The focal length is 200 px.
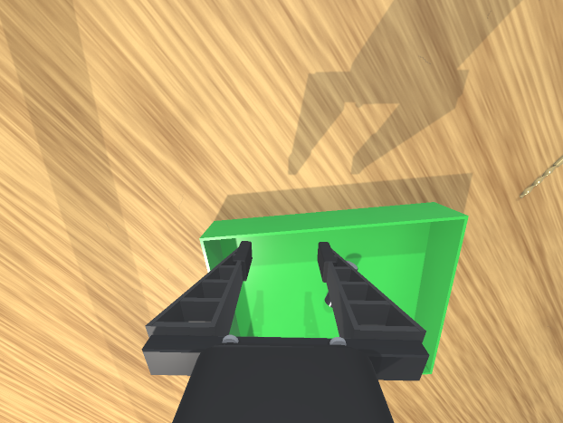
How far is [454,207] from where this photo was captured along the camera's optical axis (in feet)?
0.62

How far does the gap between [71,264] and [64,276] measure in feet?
0.07

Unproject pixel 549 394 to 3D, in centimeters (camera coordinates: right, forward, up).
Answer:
(37.6, 28.1, -25.5)

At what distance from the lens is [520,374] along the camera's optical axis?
0.27 metres

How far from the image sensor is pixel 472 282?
0.22 meters

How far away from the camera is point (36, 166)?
7.07 inches

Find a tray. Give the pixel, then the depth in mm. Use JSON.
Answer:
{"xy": [378, 254], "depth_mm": 204}

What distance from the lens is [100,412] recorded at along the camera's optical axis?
299 millimetres

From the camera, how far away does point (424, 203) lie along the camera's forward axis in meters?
0.19

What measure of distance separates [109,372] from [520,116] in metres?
0.53

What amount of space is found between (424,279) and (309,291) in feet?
0.39

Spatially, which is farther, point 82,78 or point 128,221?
point 128,221

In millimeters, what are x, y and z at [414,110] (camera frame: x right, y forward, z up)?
(107, 163, 82)

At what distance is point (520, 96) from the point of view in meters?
0.16

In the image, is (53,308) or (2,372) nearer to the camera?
(53,308)

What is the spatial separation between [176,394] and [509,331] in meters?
0.44

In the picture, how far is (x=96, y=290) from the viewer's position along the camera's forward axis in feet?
0.74

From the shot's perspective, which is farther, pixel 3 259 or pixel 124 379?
pixel 124 379
